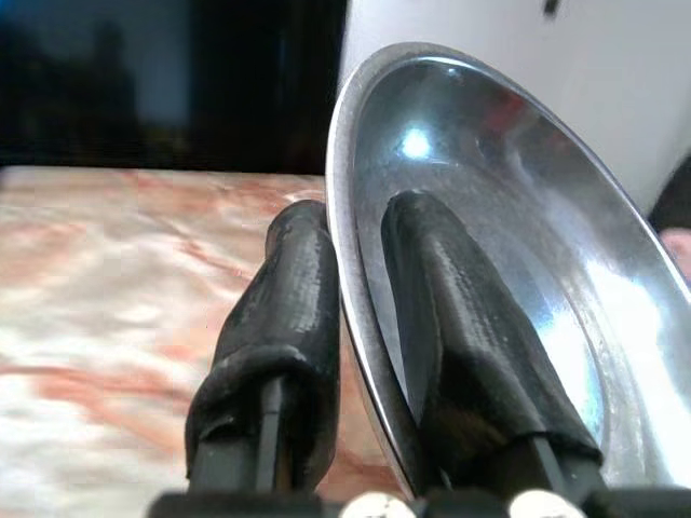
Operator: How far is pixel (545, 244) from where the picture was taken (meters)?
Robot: 0.190 meters
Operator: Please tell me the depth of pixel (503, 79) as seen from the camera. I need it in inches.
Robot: 6.9 inches
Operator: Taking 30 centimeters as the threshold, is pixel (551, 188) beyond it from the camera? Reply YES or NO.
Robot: NO
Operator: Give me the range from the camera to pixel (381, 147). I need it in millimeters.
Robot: 146 millimeters
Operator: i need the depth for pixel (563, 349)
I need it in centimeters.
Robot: 17.6 centimeters
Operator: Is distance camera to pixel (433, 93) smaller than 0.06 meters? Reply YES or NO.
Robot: NO
